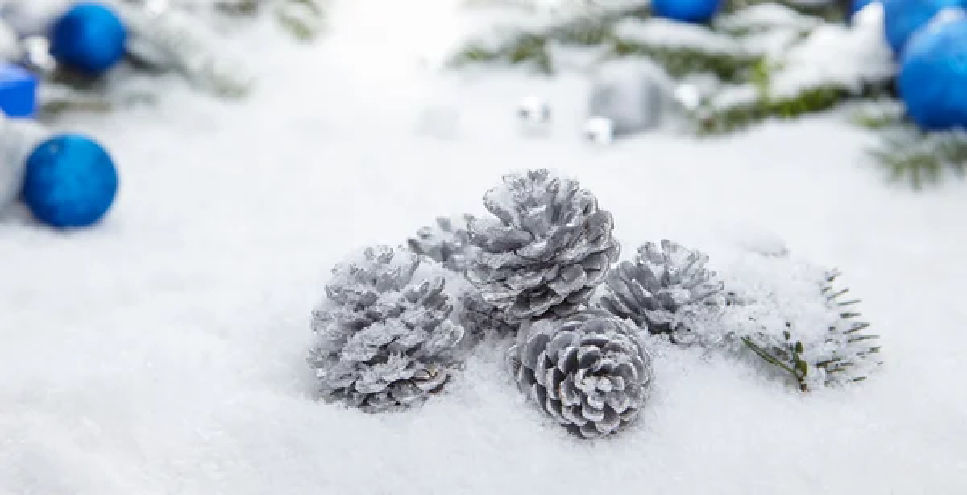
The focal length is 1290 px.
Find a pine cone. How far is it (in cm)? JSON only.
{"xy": [382, 332], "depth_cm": 42.1}
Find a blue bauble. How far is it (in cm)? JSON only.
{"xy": [70, 181], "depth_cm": 57.6}
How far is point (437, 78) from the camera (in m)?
0.831
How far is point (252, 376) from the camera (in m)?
0.446
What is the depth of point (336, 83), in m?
0.826
